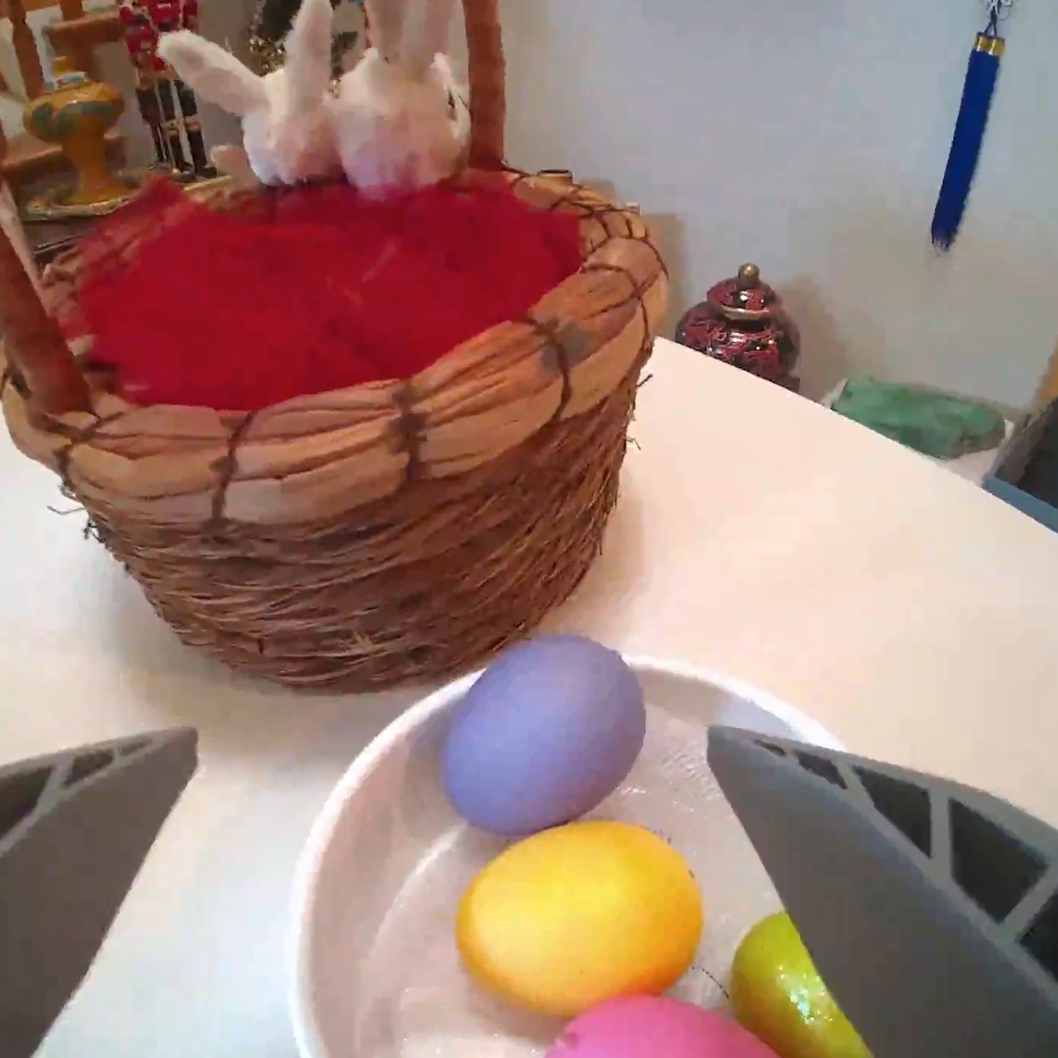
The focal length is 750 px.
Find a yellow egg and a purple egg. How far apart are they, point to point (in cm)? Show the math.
Yellow egg: at (579, 917), depth ≈ 15.0 cm
Purple egg: at (545, 731), depth ≈ 16.4 cm
Gap across the image ≈ 3.6 cm
Depth gap = 16.4 − 15.0 = 1.4 cm
Distance = √(gap across the image² + depth gap²) = √(3.6² + 1.4²) = 3.9 cm
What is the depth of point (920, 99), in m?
1.078
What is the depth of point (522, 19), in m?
1.278
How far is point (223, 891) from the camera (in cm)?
20.8
